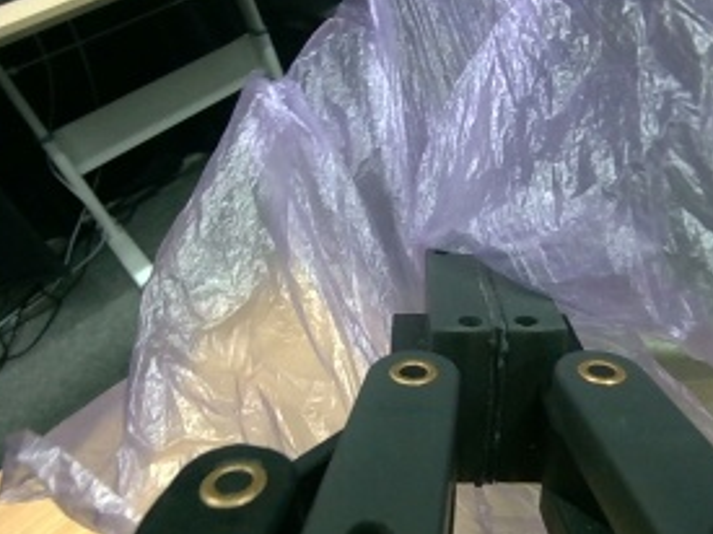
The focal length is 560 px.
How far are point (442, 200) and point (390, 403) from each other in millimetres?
67

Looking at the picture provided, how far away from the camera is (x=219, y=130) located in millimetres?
2234

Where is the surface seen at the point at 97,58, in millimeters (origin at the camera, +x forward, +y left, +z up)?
(1831, 785, 640)

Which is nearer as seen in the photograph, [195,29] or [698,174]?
[698,174]

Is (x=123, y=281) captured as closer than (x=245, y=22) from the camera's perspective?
Yes

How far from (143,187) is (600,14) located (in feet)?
7.03

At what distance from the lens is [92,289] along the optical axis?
176.7 cm

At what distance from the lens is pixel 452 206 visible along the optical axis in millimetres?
124

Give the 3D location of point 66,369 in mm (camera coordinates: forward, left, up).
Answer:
(1526, 735, -263)

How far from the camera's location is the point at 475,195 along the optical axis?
122 mm

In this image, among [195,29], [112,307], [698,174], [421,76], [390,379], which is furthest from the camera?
[195,29]

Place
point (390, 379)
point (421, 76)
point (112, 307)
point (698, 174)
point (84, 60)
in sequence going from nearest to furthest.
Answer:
point (390, 379) < point (698, 174) < point (421, 76) < point (112, 307) < point (84, 60)

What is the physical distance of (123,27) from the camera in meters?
1.84

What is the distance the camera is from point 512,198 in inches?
4.63

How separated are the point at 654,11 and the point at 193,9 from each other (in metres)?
2.07

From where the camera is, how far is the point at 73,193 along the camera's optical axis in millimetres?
1767

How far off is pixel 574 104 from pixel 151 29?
202.6 centimetres

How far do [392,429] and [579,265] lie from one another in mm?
59

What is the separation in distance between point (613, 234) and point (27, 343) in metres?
1.82

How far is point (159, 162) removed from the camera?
2.12 metres

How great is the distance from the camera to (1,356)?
64.39 inches

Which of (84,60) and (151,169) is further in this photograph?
(151,169)

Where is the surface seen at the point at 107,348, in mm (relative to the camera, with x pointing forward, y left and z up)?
(1544, 641, -214)
